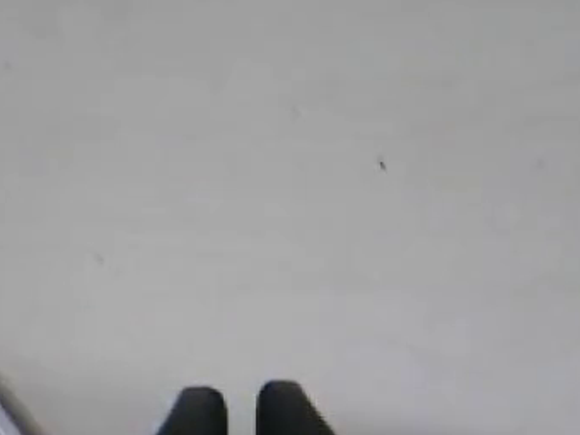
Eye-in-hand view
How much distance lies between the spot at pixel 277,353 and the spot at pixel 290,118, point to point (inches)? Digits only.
3
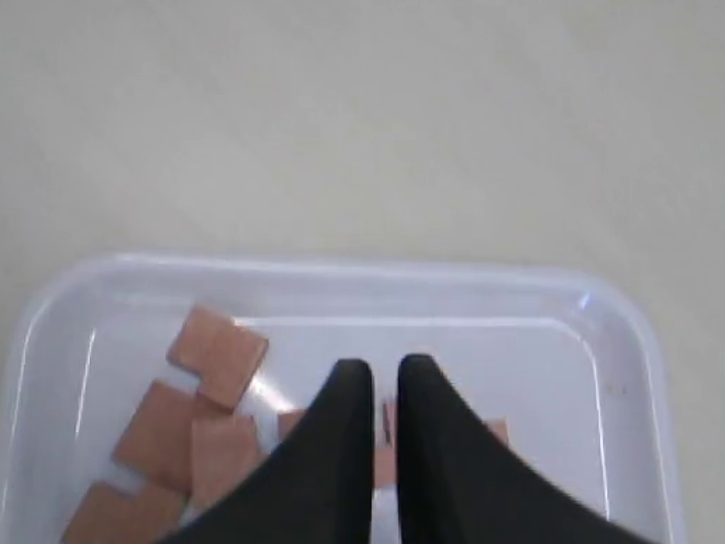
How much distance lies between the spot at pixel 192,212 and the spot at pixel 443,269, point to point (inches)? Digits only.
3
